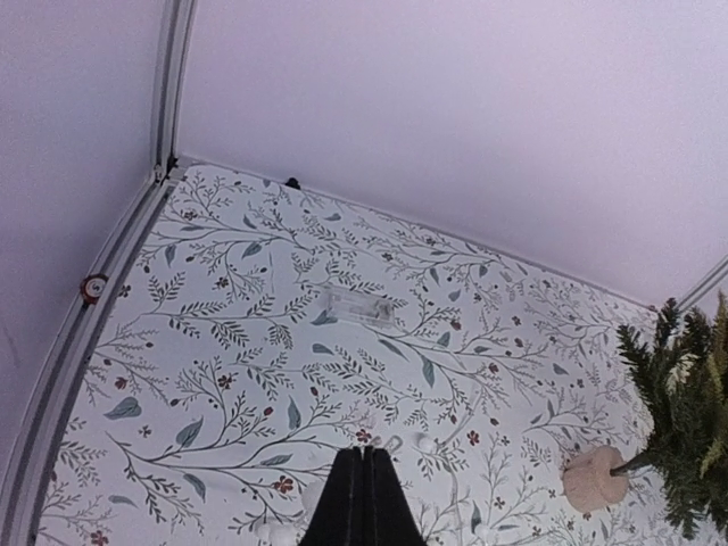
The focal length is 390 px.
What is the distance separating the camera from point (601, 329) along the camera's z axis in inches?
24.04

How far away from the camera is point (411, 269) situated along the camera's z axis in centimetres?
52.2

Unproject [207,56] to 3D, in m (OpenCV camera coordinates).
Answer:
(-0.194, -0.269, 0.417)

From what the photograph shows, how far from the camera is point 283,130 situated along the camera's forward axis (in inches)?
19.78

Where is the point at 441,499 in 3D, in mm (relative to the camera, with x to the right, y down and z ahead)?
(79, 225, 325)

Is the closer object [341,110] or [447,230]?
[341,110]

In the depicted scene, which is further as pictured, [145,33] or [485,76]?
[485,76]

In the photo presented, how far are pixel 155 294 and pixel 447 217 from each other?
0.445m

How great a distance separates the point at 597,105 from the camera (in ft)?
1.468

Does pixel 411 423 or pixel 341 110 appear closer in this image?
pixel 411 423

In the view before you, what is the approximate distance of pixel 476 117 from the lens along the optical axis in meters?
0.482

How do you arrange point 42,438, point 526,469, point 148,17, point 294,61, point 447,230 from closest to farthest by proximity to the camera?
point 42,438 → point 148,17 → point 526,469 → point 294,61 → point 447,230

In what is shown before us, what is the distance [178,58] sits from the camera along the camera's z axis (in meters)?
0.402

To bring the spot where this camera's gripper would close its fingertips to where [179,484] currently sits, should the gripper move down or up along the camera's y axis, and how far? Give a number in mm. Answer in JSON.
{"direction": "down", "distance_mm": 123}

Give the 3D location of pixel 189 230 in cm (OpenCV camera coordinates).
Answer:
(-20.1, -4.4, 42.6)

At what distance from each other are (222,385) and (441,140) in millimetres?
413

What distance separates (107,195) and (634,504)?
31.48 inches

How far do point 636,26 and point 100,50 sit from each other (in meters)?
0.621

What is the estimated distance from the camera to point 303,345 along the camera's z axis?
388 millimetres

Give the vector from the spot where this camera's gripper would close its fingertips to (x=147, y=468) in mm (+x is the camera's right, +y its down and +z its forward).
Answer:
(-173, 111, 160)

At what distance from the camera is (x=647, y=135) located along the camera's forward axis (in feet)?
1.544

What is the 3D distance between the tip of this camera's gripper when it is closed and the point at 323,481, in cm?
25.1

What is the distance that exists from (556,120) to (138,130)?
0.559 meters

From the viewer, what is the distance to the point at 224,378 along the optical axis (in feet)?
1.092

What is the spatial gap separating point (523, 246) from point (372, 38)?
1.440ft

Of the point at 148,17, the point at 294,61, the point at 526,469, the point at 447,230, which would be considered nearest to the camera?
the point at 148,17

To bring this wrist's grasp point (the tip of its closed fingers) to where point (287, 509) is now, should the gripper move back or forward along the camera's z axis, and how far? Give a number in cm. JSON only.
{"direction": "forward", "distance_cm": 18.2}
